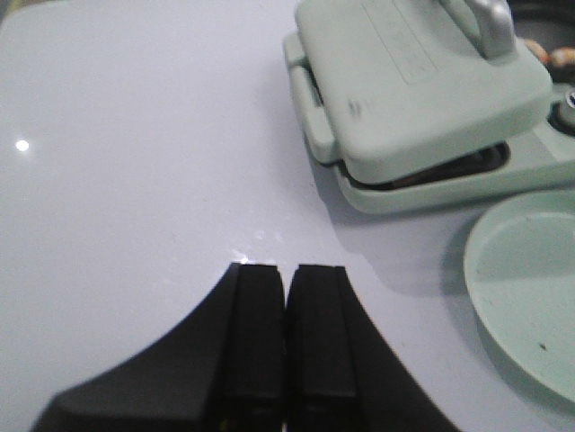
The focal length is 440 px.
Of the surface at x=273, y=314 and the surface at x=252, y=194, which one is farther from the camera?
surface at x=252, y=194
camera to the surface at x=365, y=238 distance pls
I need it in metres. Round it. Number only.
0.41
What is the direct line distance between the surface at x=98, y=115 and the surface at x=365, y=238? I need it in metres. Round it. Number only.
0.39
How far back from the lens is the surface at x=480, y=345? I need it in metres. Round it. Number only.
0.34
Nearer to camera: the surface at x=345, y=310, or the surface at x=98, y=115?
surface at x=345, y=310
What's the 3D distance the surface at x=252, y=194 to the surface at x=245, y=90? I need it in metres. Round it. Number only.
0.18
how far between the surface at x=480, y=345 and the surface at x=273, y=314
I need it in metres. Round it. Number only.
0.30
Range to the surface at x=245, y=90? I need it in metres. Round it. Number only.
0.58
